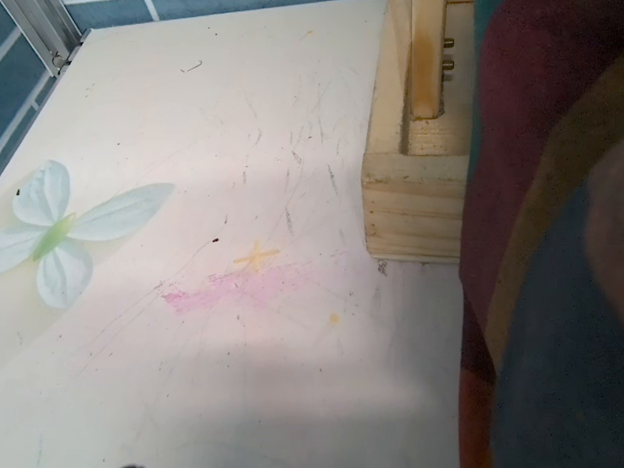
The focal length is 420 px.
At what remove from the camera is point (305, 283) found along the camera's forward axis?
0.659 feet

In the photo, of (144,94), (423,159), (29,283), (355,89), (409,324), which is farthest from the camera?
(144,94)

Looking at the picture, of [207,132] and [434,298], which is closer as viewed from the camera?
[434,298]

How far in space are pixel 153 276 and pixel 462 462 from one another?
0.163 metres

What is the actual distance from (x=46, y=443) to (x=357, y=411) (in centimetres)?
12.8

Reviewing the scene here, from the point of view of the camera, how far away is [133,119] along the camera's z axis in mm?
306

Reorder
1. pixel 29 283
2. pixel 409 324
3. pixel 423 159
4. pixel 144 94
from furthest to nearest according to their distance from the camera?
pixel 144 94 → pixel 29 283 → pixel 409 324 → pixel 423 159

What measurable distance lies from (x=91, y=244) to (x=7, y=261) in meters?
0.049

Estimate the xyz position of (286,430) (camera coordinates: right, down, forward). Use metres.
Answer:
(-0.009, 0.070, 0.164)

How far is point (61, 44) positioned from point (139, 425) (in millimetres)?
364

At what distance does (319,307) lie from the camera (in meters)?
0.192

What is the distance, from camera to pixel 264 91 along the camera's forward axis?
0.968 ft

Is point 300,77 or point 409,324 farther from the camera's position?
point 300,77

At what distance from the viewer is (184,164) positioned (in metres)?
0.267

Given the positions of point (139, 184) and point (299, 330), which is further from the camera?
point (139, 184)

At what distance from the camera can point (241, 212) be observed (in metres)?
0.235

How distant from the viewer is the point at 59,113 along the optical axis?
1.078 feet

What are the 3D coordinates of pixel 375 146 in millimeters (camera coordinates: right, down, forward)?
(26, -32, 165)

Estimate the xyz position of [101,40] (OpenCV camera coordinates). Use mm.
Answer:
(-179, -156, 380)

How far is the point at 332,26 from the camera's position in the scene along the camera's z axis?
1.080ft

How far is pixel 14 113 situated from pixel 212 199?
0.249 metres

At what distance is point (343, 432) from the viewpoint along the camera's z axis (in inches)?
6.25

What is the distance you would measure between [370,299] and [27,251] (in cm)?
19.5
